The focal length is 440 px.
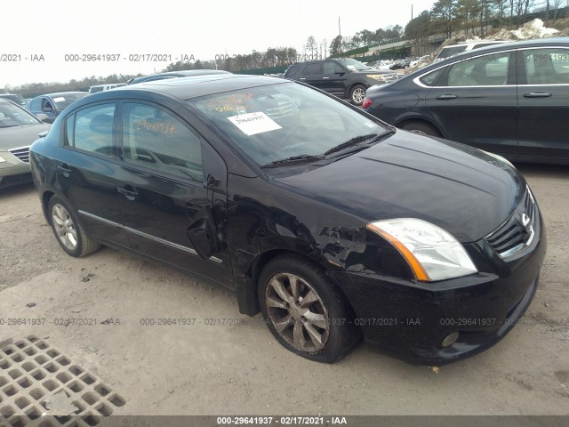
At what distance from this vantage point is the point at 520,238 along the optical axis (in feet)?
7.92

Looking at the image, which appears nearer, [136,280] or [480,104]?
[136,280]

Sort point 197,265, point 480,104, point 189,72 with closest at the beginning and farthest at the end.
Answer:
point 197,265, point 480,104, point 189,72

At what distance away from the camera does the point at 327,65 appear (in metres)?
15.2

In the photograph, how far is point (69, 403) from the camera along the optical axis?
252 cm

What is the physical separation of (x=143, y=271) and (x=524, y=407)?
123 inches

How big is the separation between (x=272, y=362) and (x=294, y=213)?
3.18 feet

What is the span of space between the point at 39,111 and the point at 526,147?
493 inches

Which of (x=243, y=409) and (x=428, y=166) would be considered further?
(x=428, y=166)

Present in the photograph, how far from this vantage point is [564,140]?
495cm

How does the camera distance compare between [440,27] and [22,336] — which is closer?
[22,336]

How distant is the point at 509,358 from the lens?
99.1 inches

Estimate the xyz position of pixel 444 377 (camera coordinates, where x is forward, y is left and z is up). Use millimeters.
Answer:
(2443, -893, -918)

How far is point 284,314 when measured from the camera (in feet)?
8.98

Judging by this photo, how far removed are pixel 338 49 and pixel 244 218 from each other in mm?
66703

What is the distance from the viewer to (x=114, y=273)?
4047mm

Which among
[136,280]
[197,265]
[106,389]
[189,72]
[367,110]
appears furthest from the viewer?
[189,72]

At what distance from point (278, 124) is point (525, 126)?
3.52 meters

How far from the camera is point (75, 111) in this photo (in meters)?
4.04

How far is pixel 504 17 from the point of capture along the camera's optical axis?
53094mm

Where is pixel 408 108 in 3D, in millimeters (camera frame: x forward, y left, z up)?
(5875, -1669, 1406)

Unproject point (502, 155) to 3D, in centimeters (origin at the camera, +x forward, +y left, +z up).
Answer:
(534, -267, 71)

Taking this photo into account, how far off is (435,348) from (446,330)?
125mm
